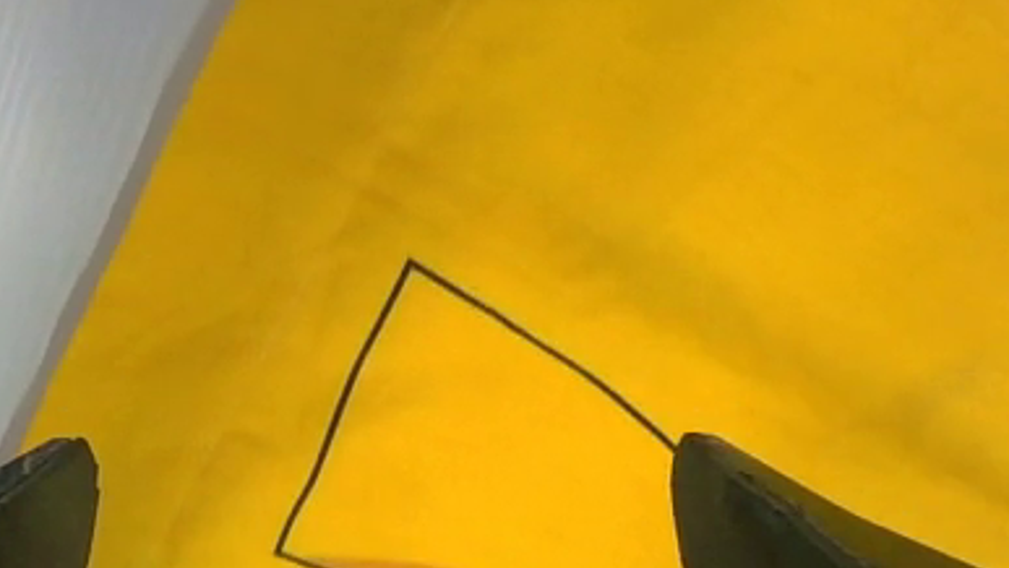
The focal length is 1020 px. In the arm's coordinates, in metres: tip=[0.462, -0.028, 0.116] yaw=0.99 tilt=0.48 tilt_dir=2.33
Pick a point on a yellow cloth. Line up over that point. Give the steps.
Yellow cloth: pixel (710, 66)
Where the gripper would land: (337, 261)
Offset right in the picture ≈ 0.080 m
Offset up in the picture ≈ 0.042 m
Picture right, in the arm's axes = (cos(yaw), sin(yaw)) = (cos(0.99), sin(0.99)) = (0.549, 0.836)
Picture up, in the arm's axes = (-sin(yaw), cos(yaw)) = (-0.836, 0.549)
Move = offset right · picture right + offset up · picture up = 0.080 · (0.549, 0.836) + 0.042 · (-0.836, 0.549) = (0.009, 0.090) m
Goal = tip + move = (0.462, -0.028) + (0.009, 0.090) = (0.471, 0.062) m
Distance to move = √(0.009² + 0.090²) = 0.090 m
Lined up before the move (within 0.02 m)? 0.090 ≥ 0.02, so no
